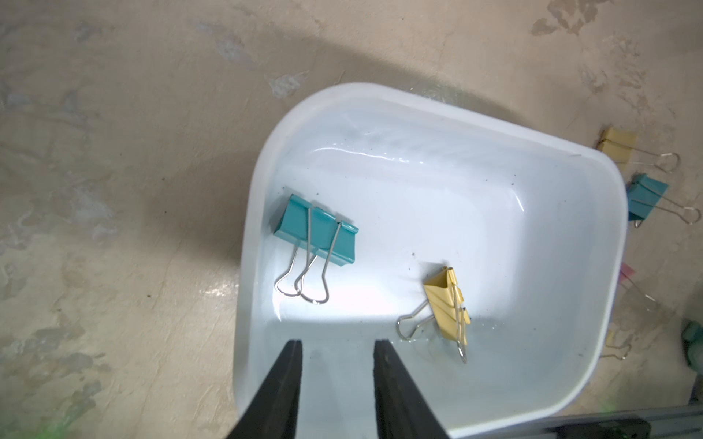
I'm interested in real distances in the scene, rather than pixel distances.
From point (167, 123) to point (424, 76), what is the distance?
184 mm

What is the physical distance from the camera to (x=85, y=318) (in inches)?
5.68

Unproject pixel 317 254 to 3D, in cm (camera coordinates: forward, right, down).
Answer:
(15.4, -1.4, 2.4)

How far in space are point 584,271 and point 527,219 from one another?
51 mm

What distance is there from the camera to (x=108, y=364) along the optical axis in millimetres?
150

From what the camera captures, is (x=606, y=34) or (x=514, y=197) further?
(x=606, y=34)

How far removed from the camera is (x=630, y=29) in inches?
10.41

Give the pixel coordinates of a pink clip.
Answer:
(627, 273)

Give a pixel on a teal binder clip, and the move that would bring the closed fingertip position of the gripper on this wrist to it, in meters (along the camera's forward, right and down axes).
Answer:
[317,237], offset (0.056, -0.014, -0.036)

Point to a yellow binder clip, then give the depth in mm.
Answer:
(448,304), 189 mm

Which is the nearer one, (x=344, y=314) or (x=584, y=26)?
(x=344, y=314)

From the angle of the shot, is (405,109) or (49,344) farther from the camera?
(49,344)

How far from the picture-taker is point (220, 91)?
0.502ft

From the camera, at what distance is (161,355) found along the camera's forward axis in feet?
0.516

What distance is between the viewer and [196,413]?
167mm

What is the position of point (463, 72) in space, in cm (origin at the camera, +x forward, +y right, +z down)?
(20.6, 10.4, -11.0)

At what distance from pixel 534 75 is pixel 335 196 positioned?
0.741ft

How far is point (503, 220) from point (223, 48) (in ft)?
0.808

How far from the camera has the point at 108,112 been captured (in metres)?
0.137

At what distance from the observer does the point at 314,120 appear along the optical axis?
0.313 feet
